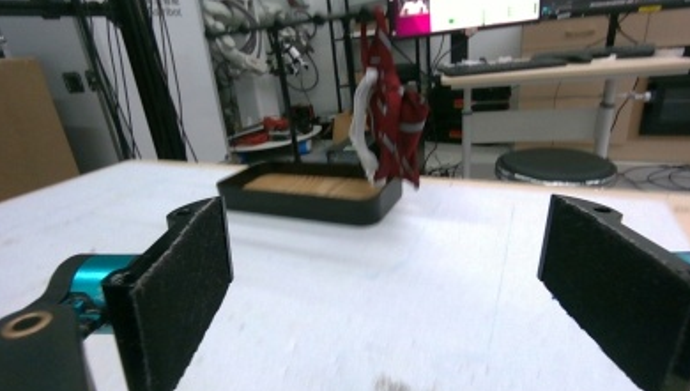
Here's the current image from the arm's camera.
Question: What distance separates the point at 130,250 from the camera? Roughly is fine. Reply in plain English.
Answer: Roughly 0.37 metres.

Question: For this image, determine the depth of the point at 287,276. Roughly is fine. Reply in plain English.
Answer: Somewhere near 0.30 metres.

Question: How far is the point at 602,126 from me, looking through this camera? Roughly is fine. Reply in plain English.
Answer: 1.67 metres, roughly.

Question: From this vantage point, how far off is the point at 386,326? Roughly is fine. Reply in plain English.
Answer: Somewhere near 0.24 metres.

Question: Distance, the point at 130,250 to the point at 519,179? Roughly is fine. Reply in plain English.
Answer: Somewhere around 0.99 metres.

